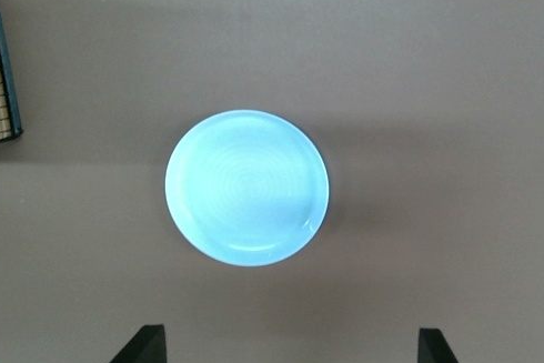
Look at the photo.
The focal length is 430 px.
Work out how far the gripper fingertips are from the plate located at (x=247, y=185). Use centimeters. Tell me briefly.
Around 35.3 centimeters, I'd say.

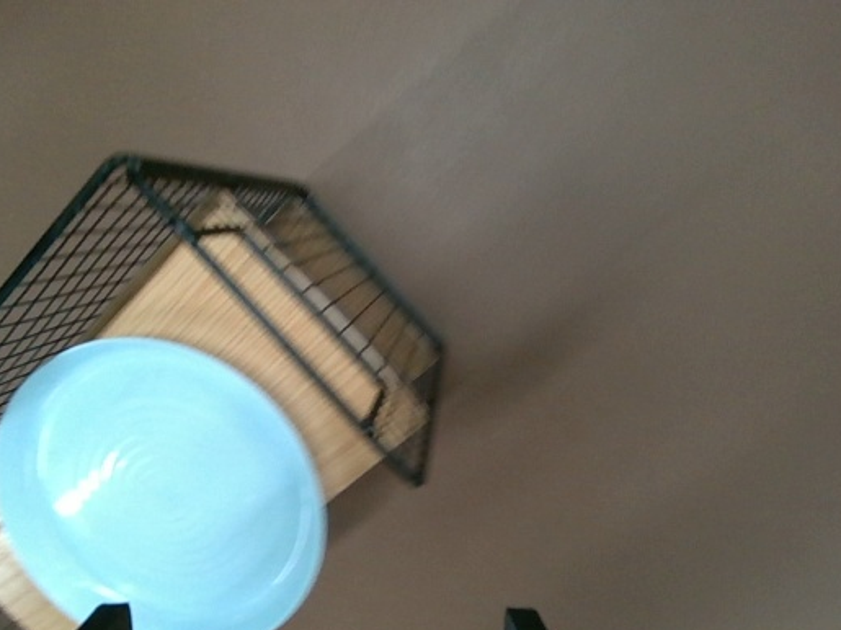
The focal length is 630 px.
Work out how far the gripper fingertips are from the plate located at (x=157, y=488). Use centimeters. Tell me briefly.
Around 18.8 centimeters, I'd say.

